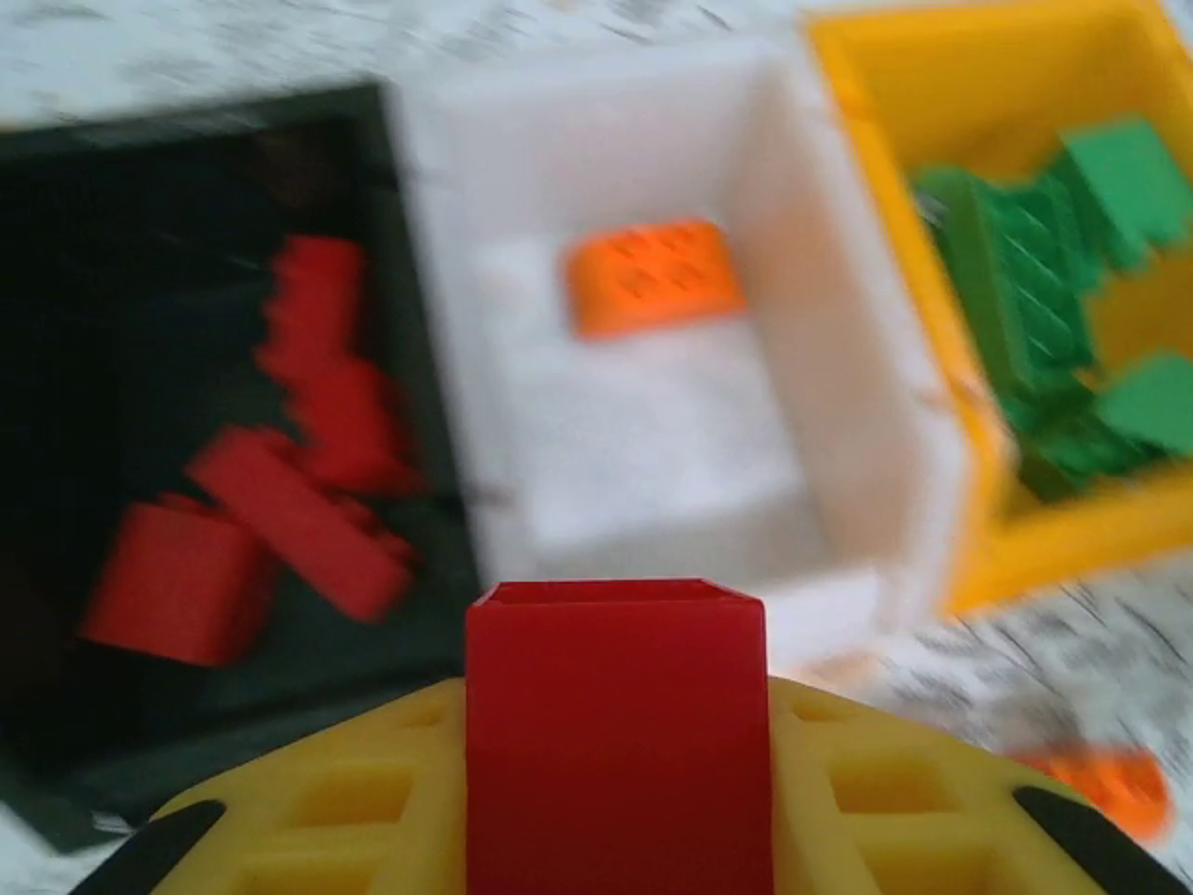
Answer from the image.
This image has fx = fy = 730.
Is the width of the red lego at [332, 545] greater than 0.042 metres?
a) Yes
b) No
b) No

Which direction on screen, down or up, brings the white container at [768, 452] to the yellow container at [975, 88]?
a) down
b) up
b) up

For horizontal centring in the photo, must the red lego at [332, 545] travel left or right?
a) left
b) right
b) right

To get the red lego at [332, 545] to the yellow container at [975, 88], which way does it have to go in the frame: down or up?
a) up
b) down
a) up

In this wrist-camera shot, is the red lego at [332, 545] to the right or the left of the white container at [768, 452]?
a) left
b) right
a) left

